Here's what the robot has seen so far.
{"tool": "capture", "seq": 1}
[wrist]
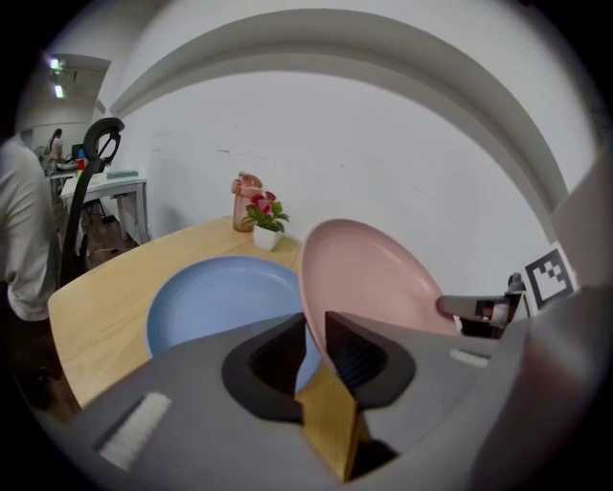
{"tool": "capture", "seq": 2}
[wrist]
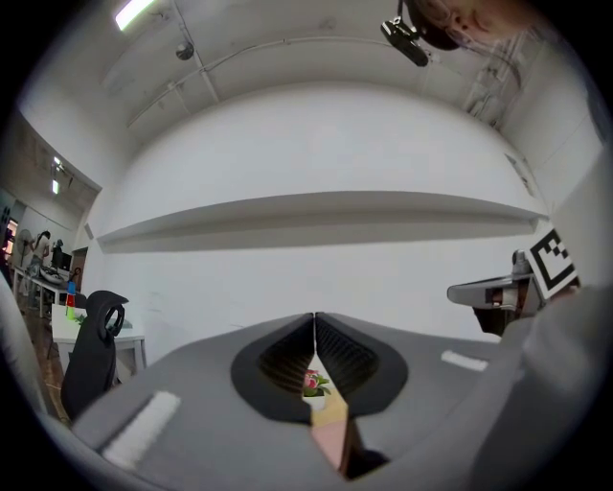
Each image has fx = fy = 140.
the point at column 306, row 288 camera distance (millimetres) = 558
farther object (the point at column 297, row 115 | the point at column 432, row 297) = point at column 297, row 115
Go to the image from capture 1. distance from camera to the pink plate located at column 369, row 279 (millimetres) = 188
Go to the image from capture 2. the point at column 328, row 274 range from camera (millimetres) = 569
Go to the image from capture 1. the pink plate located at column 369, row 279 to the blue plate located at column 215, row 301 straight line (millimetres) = 237
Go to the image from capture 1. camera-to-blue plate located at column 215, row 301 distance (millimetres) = 199
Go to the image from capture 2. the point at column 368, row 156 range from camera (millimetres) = 562
